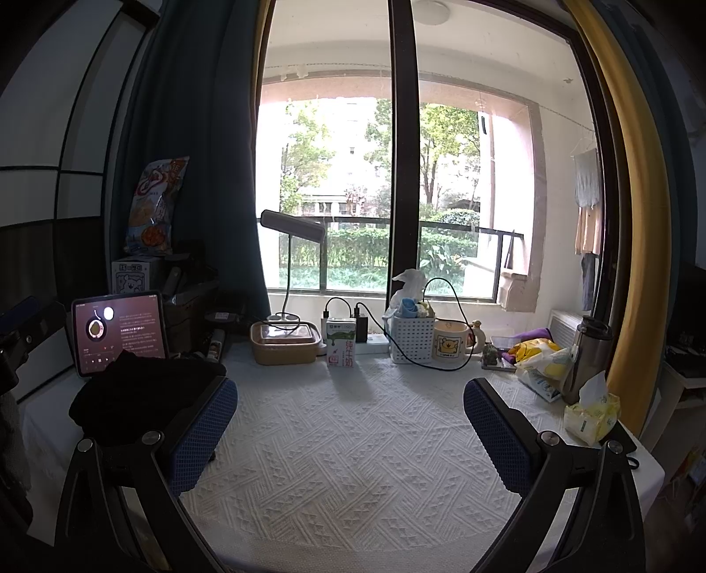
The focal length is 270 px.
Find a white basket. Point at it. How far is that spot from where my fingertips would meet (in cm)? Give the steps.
Where the fingertips would meet: at (352, 376), depth: about 12.9 cm
White basket: at (413, 335), depth: about 61.5 cm
Forward = object depth - fingertip depth = 61.5 - 12.9 = 48.6 cm
Right of the fingertips: about 14.4 cm
Down from the fingertips: about 4.0 cm
Total distance = sqrt(forward^2 + right^2 + down^2) = sqrt(48.6^2 + 14.4^2 + 4.0^2) = 50.8 cm
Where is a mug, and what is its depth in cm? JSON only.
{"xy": [449, 333], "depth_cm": 61.7}
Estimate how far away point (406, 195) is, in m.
0.68
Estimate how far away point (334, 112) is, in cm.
171.4
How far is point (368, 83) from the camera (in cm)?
159.7
